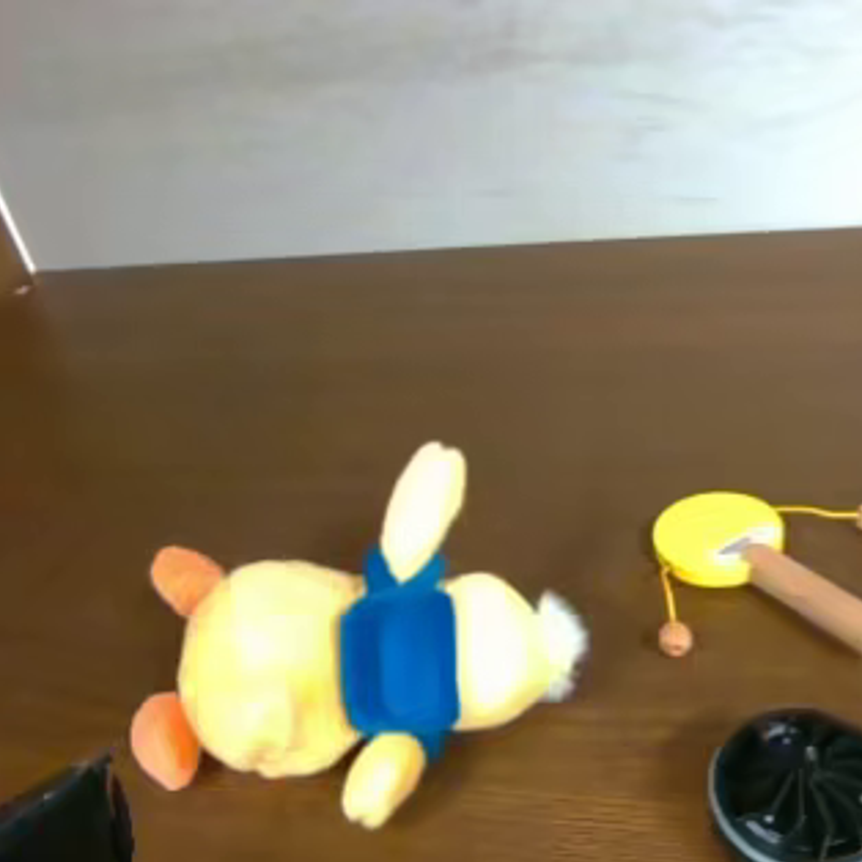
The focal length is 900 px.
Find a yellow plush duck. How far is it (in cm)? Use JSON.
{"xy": [393, 657], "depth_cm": 26.1}
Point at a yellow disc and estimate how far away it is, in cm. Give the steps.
Pixel: (709, 520)
Endpoints: (654, 539), (783, 539)
Apparent span = 783 - 654 = 129 px
Physical span ≈ 4.9 cm
Distance from the camera = focal length · physical span / apparent span = 900 · 4.9 / 129 = 34.2 cm
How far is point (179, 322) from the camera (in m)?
0.60
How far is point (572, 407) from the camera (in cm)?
45.3
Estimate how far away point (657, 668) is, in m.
0.31
